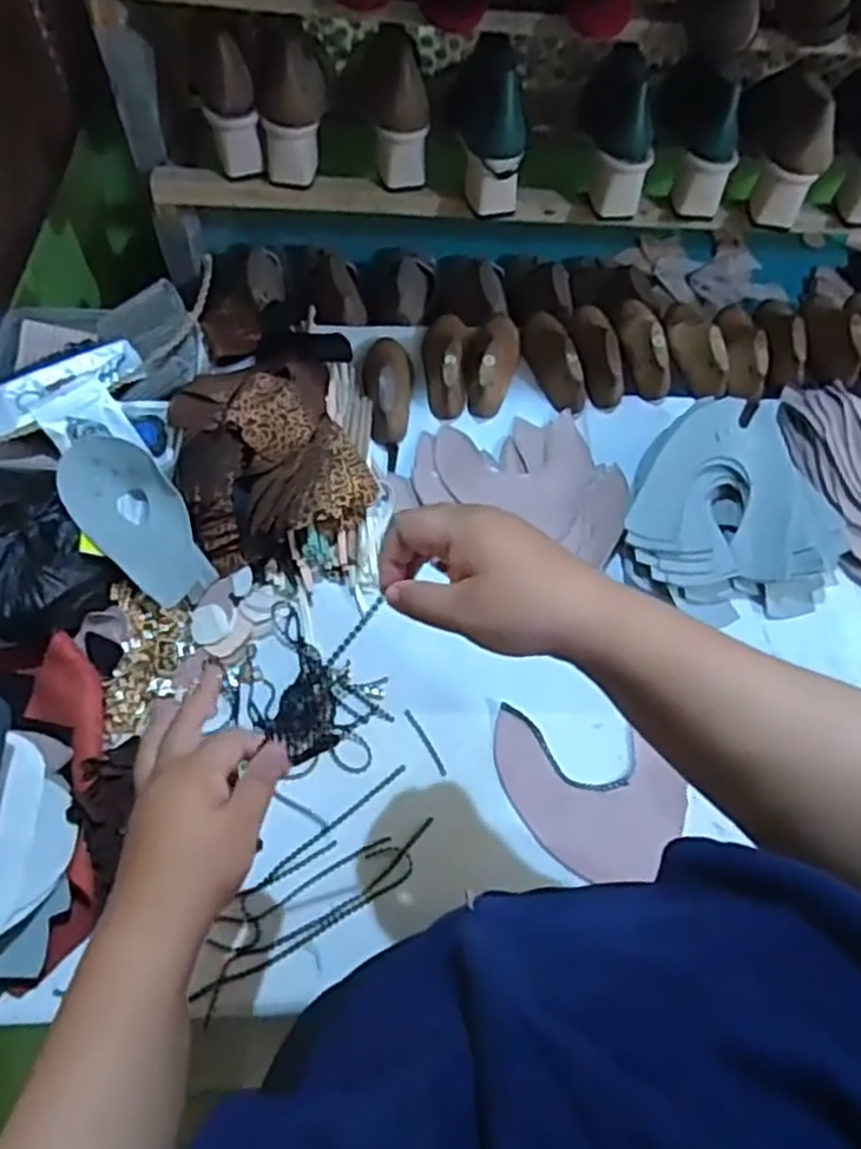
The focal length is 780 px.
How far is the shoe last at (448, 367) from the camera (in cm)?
85.2
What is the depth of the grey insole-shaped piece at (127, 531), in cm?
69.7
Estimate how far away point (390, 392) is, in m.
0.807
